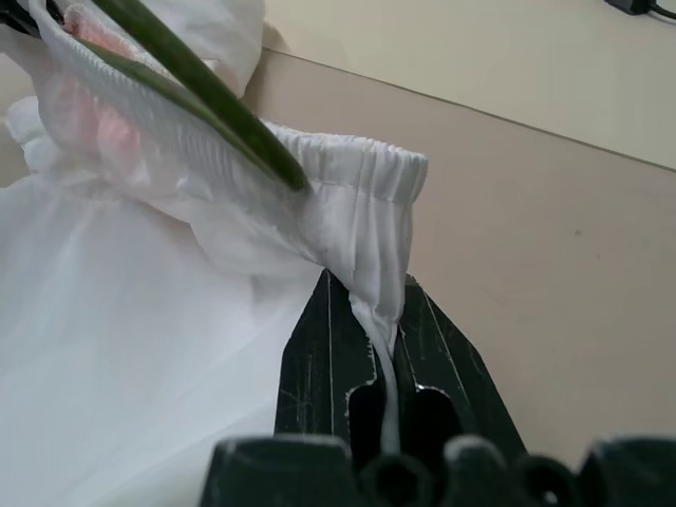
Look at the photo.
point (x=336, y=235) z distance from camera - 7.2 cm
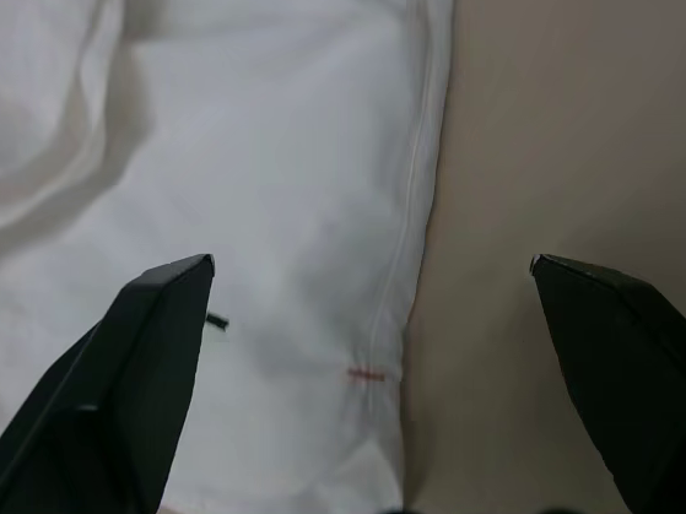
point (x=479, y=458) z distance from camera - 13.2 cm
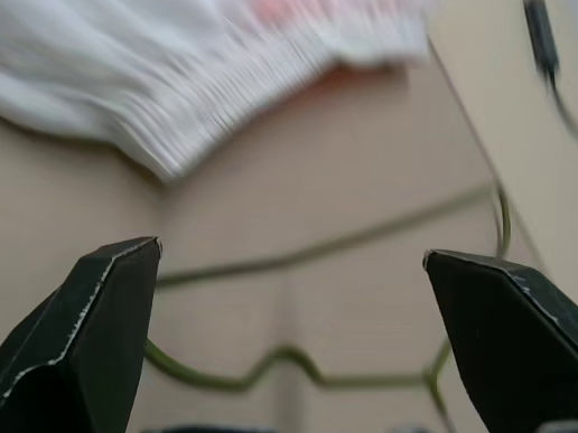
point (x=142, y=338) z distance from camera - 8.5 cm
